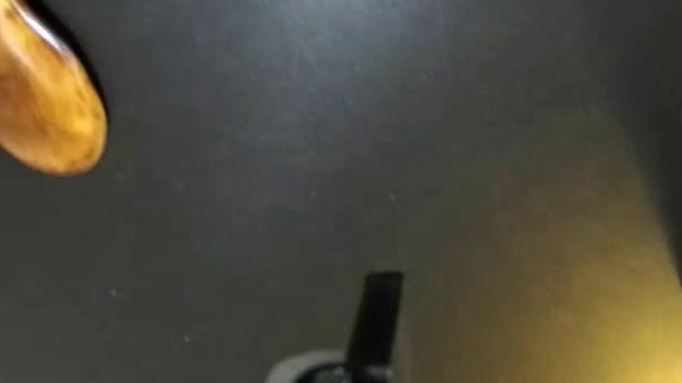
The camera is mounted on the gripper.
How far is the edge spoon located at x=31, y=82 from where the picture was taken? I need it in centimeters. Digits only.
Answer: 29.4
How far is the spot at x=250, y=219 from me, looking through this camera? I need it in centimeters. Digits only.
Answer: 34.5
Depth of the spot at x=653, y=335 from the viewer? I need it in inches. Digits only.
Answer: 15.1
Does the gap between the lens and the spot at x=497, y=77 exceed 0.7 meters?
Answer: no
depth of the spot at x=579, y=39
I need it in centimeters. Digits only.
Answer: 28.8
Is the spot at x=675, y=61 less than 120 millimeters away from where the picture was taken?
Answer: no
